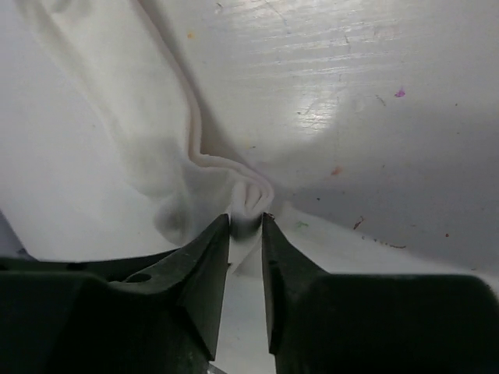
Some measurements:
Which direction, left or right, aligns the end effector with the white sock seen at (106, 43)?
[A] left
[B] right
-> [A]
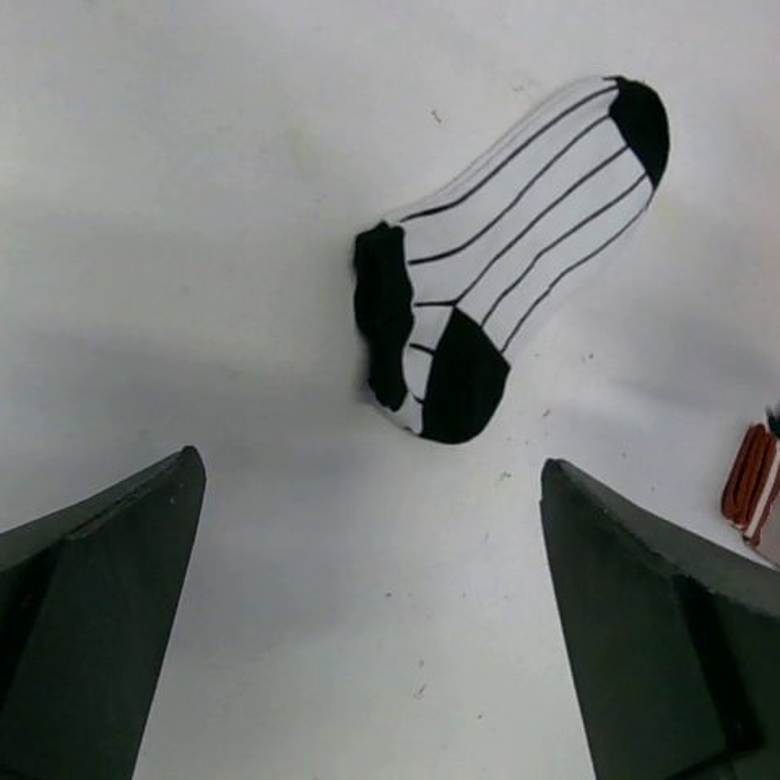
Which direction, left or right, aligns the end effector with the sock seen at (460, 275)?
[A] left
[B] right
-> [B]
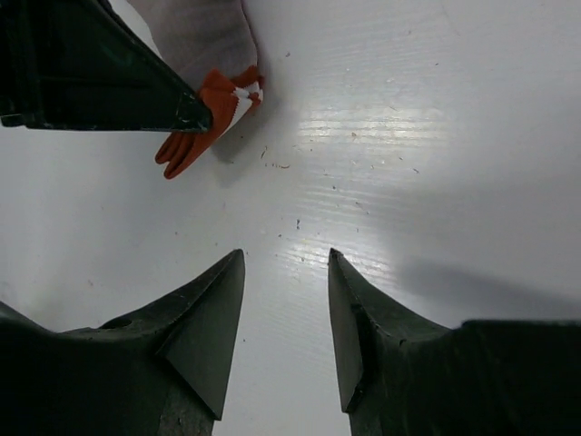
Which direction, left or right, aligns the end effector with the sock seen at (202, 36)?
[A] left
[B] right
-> [A]
